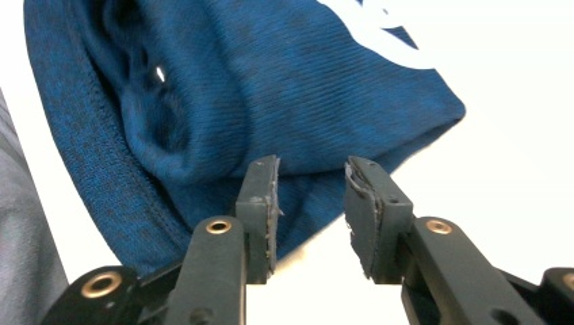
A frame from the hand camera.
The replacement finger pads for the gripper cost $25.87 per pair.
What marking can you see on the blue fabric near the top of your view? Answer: White printed shapes
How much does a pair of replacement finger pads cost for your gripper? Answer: A pair of replacement finger pads costs $25.87.
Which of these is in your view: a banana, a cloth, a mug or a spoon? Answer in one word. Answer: Cloth
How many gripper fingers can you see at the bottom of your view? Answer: Two fingers
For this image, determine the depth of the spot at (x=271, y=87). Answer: 144 mm.
